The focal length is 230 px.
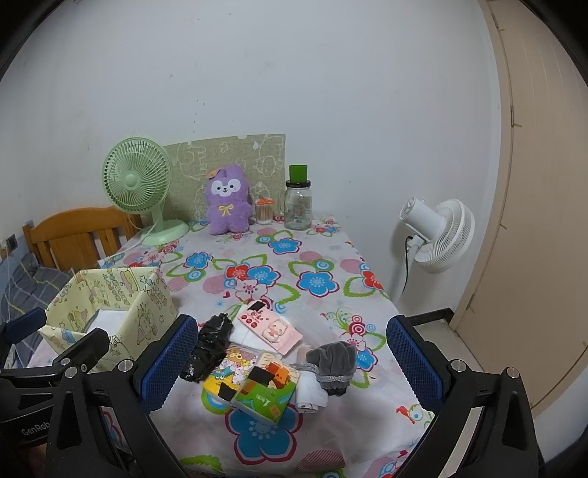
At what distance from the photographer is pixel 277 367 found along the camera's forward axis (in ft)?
0.757

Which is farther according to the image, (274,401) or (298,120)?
(298,120)

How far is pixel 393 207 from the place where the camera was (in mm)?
826

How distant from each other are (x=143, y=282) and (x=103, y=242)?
0.705m

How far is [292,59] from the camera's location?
540mm

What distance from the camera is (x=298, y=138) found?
2.232 feet

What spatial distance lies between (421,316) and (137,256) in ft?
4.692

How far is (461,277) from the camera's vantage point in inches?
41.56

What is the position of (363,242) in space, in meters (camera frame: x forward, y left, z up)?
(0.884, -0.288, 0.037)

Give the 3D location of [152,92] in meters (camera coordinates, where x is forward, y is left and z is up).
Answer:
(0.523, 0.484, 0.553)

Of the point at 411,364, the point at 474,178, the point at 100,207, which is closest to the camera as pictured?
the point at 411,364

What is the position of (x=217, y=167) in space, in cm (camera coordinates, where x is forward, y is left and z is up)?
(69.8, 25.1, 28.5)

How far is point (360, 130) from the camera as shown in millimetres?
680

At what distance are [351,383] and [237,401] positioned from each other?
5.59 inches

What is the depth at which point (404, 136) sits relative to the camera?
0.693m

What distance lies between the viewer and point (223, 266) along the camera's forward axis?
0.496 meters

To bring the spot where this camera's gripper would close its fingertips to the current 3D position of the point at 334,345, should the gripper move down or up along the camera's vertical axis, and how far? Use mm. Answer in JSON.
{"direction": "down", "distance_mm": 67}

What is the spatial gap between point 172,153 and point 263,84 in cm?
38.5

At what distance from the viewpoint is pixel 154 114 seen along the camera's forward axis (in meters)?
0.566

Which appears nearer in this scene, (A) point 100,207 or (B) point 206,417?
(B) point 206,417

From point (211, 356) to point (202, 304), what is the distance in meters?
0.141

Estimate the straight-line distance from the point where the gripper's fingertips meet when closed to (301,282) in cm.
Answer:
31.0

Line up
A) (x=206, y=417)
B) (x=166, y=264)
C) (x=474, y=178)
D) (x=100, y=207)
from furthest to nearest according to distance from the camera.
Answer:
1. (x=474, y=178)
2. (x=100, y=207)
3. (x=166, y=264)
4. (x=206, y=417)

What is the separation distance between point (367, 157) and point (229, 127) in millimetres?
487

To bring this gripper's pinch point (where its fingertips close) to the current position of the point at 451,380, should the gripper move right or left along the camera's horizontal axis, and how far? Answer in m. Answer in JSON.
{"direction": "right", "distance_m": 0.057}

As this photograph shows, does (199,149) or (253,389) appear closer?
(253,389)

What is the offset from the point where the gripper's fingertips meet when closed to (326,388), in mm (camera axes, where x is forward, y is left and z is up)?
(93, -38, -118)
